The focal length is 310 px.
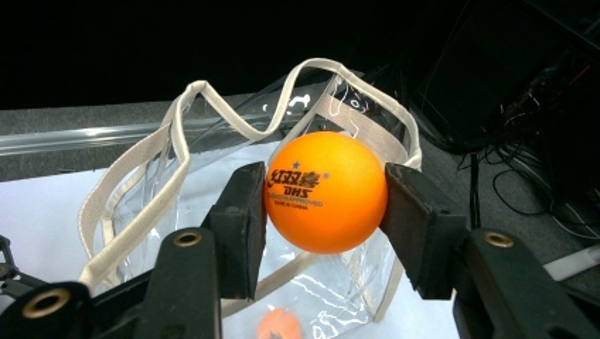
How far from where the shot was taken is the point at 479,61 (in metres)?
1.290

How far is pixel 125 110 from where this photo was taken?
4.115 ft

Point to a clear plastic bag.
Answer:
(177, 191)

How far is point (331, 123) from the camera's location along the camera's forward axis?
1.177ft

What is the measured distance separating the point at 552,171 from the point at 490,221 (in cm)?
41.6

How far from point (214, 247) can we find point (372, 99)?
293mm

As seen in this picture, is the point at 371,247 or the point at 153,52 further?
the point at 153,52

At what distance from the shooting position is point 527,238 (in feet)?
4.252

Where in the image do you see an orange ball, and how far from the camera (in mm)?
(327, 191), 84 mm

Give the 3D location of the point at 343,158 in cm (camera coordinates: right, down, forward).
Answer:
(1.3, -0.3, 8.9)

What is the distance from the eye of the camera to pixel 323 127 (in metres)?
0.372

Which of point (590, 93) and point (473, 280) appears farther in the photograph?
point (590, 93)

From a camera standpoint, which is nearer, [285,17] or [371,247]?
[371,247]

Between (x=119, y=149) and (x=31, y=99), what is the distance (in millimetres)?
331

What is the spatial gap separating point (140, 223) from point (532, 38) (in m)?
1.460

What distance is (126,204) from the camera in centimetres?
32.9

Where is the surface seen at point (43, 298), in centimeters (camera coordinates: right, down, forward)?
(-4.5, 2.3, 5.4)

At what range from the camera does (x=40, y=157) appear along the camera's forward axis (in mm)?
1075

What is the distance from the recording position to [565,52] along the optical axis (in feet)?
4.463
